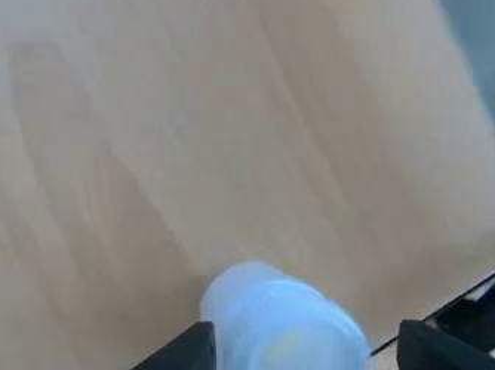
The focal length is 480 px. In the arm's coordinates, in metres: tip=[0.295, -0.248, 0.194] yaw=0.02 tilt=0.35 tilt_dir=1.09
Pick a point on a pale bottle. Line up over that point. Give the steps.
Pale bottle: pixel (285, 351)
Going straight down, the gripper lands at: (315, 339)
Error right in the image ≈ -0.009 m
Error up in the image ≈ -0.001 m
Image right, in the arm's axes = (cos(yaw), sin(yaw)) = (cos(0.02), sin(0.02)) = (1.000, 0.020)
Image up, in the arm's axes = (-sin(yaw), cos(yaw)) = (-0.020, 1.000)
Move = error right · image right + error up · image up = -0.009 · (1.000, 0.020) + (-0.001) · (-0.020, 1.000) = (-0.009, -0.001) m
Goal = tip + move = (0.295, -0.248) + (-0.009, -0.001) = (0.286, -0.249) m
Length of the move = √((-0.009)² + (-0.001)²) = 0.009 m
Already lined up (within 0.02 m)? 0.009 < 0.02, so yes
